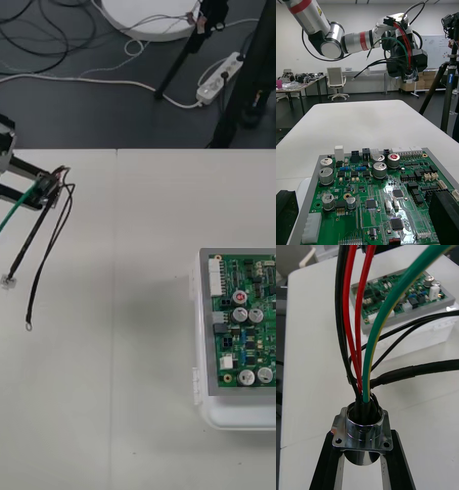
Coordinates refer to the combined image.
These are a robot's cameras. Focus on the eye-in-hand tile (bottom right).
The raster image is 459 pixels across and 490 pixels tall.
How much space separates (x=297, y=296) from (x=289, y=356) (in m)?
0.36

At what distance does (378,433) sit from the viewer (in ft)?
0.32

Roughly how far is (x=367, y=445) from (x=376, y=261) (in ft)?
2.86

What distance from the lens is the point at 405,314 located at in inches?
11.55

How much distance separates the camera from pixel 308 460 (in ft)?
1.08

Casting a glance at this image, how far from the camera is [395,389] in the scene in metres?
0.38

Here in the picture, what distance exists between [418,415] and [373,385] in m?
0.27

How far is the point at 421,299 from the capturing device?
296 millimetres

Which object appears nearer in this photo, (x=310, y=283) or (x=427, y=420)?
(x=427, y=420)

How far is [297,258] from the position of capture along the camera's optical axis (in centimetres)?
111.7

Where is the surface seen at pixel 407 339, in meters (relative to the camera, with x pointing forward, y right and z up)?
(0.352, 0.098, 0.064)

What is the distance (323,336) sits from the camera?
0.53 meters

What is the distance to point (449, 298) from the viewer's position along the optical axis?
0.29 meters

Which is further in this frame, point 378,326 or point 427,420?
point 427,420

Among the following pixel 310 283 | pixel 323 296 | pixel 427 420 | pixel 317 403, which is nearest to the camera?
pixel 427 420

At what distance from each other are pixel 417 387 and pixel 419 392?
16 mm

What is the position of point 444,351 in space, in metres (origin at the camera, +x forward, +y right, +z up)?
(0.405, 0.213, 0.042)
